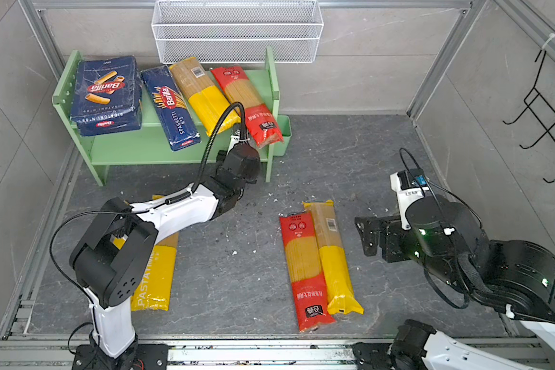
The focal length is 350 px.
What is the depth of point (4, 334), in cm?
83.5
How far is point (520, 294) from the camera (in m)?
0.385
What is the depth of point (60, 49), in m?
1.062
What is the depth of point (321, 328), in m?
0.786
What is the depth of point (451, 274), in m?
0.450
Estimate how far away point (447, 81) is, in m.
1.098
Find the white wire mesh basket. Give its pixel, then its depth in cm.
(179, 37), 95.2 cm
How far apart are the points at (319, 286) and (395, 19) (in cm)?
75.8
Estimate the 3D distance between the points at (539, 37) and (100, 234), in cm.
94.5
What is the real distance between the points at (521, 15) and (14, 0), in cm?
122.0
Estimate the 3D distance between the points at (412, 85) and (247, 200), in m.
0.693
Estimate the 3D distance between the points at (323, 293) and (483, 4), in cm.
86.1
